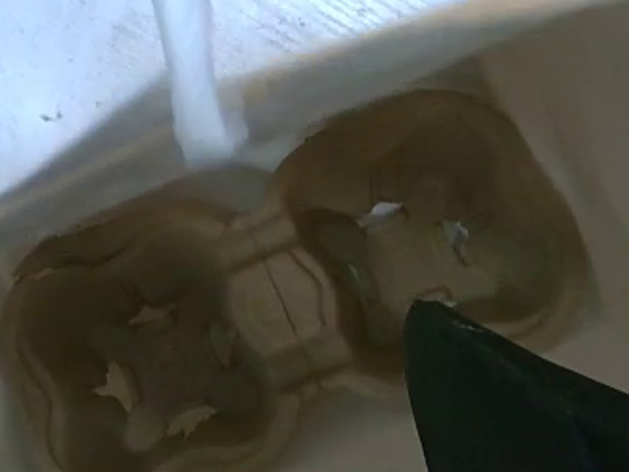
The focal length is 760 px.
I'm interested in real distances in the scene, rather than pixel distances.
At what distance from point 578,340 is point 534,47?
0.408 ft

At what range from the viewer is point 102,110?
13.03 inches

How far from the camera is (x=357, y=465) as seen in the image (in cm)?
34.9

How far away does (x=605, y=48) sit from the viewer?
0.328m

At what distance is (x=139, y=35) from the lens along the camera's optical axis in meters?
0.323

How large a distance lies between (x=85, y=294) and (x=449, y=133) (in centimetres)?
17.1

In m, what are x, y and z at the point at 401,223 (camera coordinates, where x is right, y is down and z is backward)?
(0.035, -0.005, -0.324)

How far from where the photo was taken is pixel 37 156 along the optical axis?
33.8 cm

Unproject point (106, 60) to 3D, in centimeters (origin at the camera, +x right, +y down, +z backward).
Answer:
(-9.3, -7.8, -32.6)

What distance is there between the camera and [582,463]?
0.287 ft

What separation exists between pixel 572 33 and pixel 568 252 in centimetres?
9.0

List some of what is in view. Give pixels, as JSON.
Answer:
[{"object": "pulp two-cup carrier", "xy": [280, 309]}]

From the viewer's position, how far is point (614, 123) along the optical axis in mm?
333

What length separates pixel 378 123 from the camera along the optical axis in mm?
311

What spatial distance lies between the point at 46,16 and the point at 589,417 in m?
0.299
